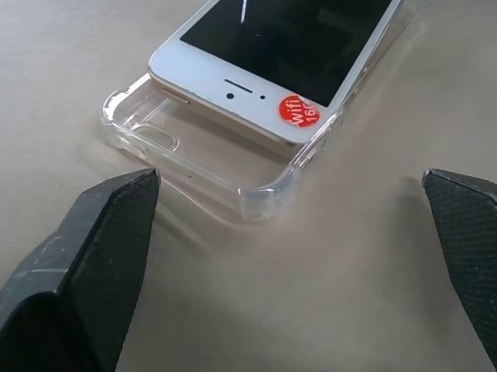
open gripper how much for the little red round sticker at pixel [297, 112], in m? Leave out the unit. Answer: 0.011
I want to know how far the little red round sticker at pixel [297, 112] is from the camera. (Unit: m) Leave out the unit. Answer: 0.108
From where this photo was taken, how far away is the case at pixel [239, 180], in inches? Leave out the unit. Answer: 4.2
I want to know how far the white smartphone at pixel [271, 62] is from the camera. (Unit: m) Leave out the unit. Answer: 0.118
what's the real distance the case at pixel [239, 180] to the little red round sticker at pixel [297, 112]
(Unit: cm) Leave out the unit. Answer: 2.5
